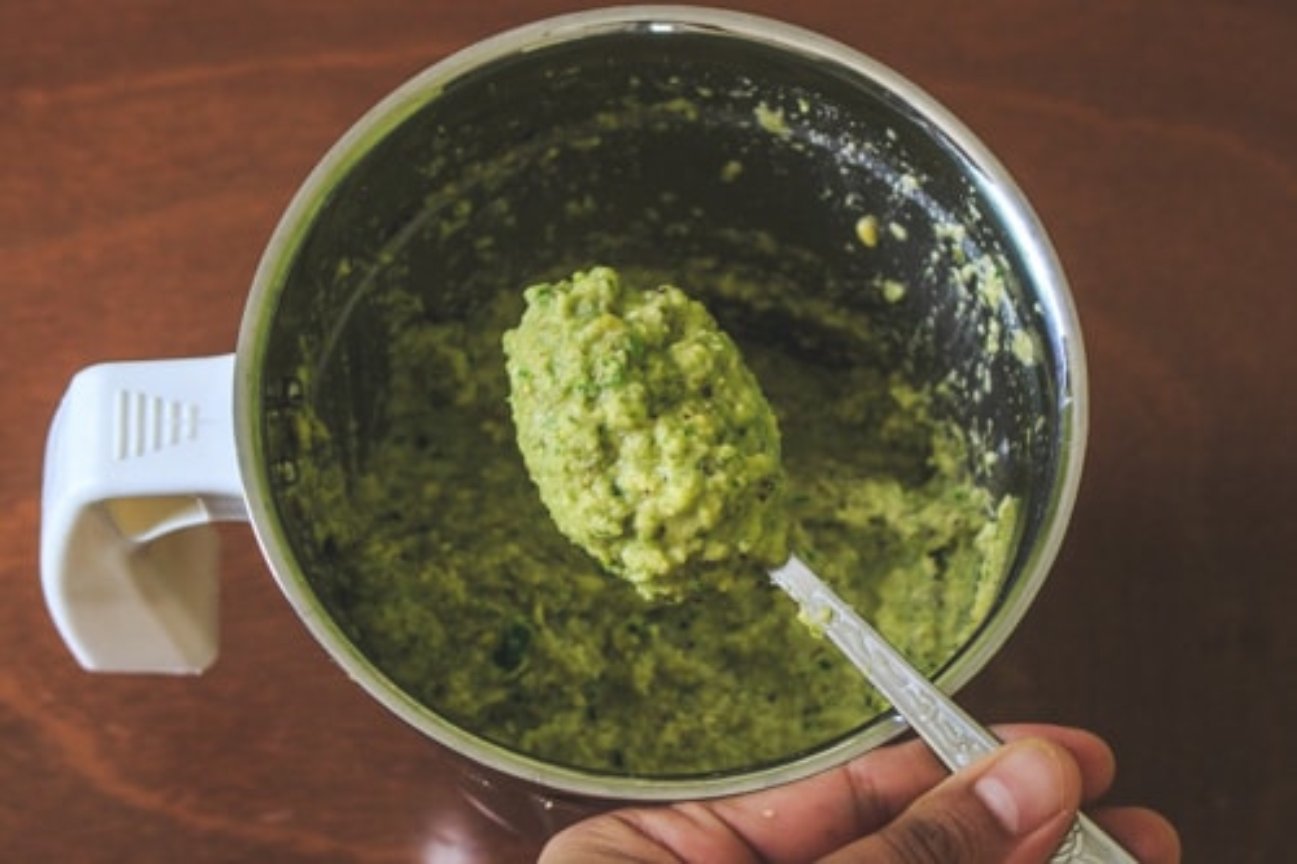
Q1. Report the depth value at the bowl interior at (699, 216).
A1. Roughly 49.7 centimetres from the viewpoint.

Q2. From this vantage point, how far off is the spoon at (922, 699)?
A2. Approximately 41.6 centimetres.

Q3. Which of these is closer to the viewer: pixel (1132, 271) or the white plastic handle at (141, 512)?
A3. The white plastic handle at (141, 512) is closer to the camera.

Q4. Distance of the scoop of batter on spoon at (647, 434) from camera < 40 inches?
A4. Yes

